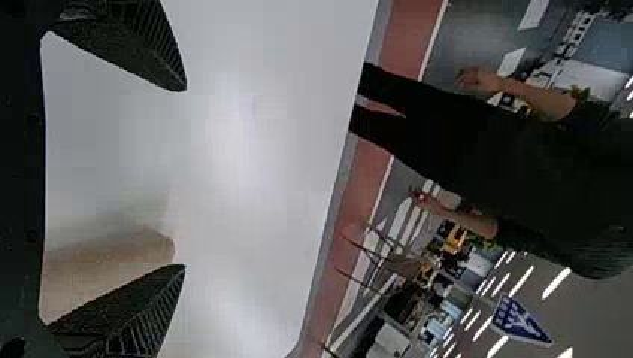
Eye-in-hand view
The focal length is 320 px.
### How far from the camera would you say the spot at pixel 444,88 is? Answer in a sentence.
Measured from the camera, the spot at pixel 444,88 is 3.47 m away.

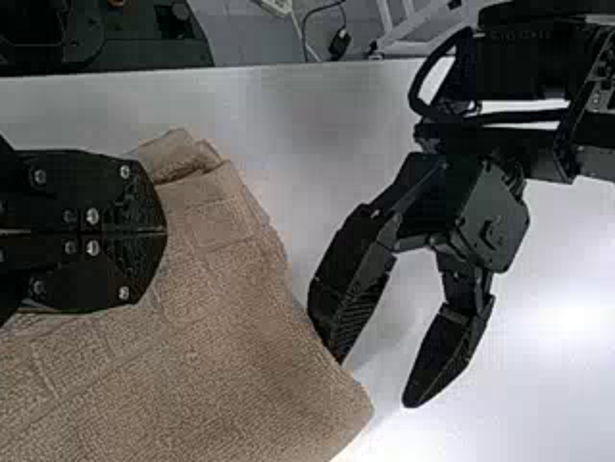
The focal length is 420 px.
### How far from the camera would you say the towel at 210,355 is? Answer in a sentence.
Measured from the camera, the towel at 210,355 is 0.22 m away.

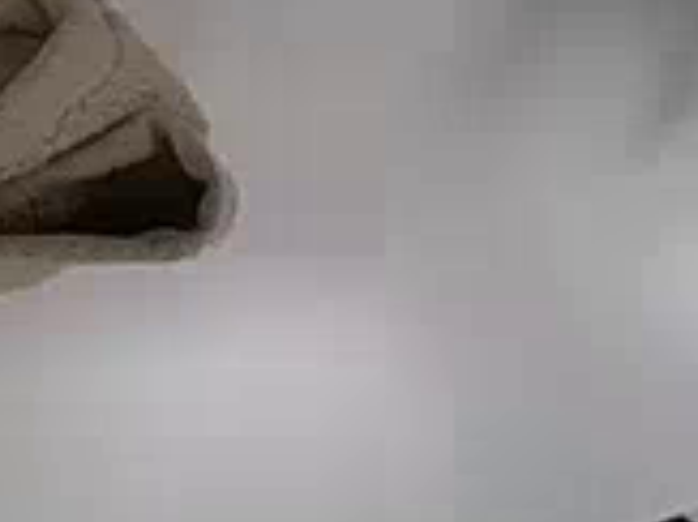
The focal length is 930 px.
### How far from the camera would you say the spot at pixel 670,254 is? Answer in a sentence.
Measured from the camera, the spot at pixel 670,254 is 0.58 m away.

